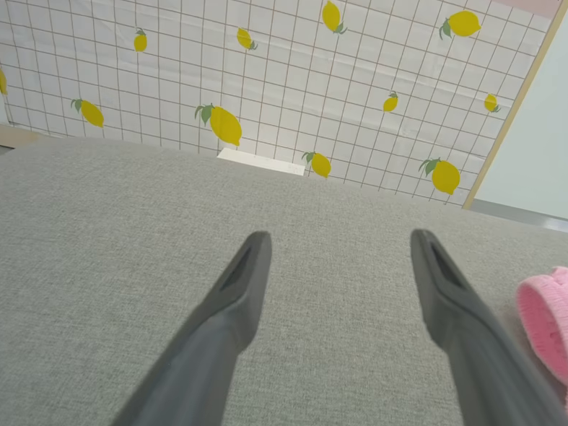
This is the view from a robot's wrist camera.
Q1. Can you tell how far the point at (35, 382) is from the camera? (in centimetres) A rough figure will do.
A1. About 18 cm.

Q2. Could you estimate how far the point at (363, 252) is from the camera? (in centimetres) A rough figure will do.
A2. About 30 cm.

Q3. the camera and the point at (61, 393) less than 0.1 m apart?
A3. No.

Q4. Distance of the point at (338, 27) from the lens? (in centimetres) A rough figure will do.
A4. About 75 cm.

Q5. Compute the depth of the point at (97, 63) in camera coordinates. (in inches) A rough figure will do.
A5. About 34 in.

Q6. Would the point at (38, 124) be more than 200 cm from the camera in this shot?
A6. No.

